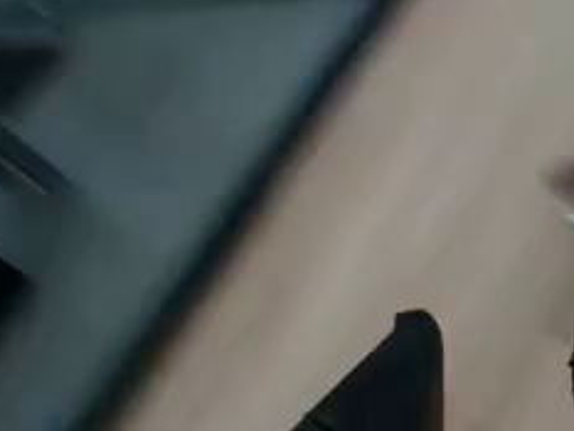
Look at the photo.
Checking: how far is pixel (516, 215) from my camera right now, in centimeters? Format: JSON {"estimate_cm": 41.8}
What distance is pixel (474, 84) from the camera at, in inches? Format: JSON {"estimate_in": 20.0}
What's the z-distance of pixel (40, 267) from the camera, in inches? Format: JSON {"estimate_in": 103.5}
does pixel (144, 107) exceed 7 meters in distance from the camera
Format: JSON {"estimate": false}
